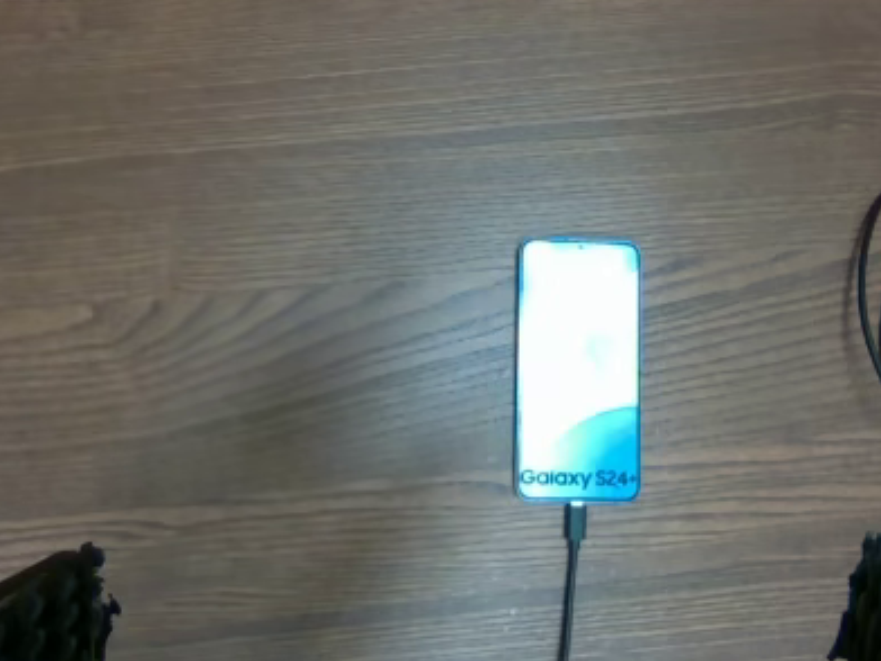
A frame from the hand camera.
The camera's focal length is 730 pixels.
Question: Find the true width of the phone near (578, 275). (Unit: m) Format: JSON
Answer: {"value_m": 0.074}

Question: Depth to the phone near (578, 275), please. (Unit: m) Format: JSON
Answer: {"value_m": 0.449}

